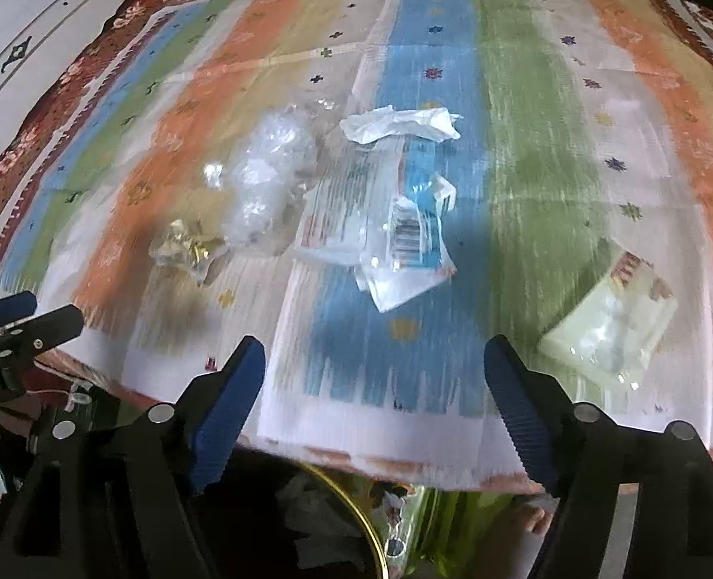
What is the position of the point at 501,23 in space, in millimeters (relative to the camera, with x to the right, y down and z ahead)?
(200, -365, 382)

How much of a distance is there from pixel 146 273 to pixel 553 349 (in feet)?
1.164

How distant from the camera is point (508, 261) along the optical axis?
255 millimetres

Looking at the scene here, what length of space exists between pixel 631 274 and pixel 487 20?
42.3 cm

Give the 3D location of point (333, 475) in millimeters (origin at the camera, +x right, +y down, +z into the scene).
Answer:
(-21, 157, 281)

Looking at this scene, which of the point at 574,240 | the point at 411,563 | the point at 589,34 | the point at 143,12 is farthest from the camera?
the point at 143,12

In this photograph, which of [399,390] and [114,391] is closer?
[399,390]

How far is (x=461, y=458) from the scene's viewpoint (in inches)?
8.50

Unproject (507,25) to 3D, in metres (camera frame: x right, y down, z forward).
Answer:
(0.207, -0.359, 0.378)

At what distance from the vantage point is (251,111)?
15.47 inches

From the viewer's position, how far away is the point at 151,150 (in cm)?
41.2

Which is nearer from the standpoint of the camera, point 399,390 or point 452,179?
point 399,390

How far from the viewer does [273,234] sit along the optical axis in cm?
30.7

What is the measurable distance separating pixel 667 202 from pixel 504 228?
0.565 feet

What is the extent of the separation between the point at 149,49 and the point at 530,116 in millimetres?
799

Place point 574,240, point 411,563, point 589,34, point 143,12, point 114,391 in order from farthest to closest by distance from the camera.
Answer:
point 143,12
point 411,563
point 589,34
point 114,391
point 574,240

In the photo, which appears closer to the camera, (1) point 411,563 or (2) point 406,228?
(2) point 406,228

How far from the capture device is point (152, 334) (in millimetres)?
293

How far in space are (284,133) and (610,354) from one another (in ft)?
0.964

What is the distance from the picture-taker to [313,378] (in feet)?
0.810

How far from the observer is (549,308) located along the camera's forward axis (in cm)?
23.4

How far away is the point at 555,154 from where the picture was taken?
0.938 ft

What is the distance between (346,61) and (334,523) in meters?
0.579
